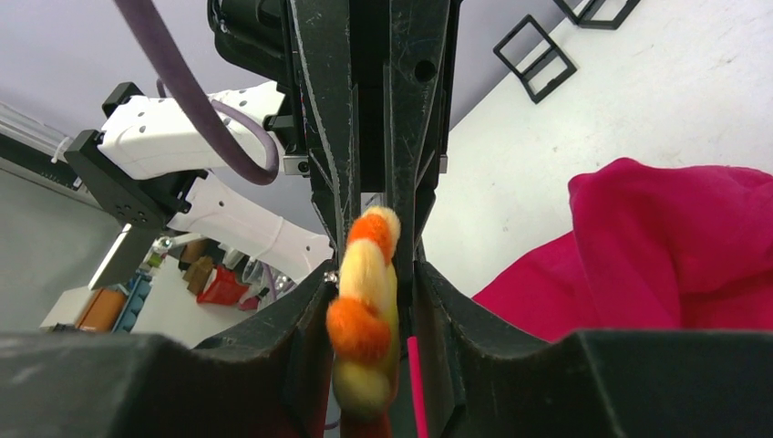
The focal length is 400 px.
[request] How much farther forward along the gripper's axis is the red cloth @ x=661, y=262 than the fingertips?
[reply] 7 cm
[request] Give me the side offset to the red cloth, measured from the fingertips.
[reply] right by 19 cm
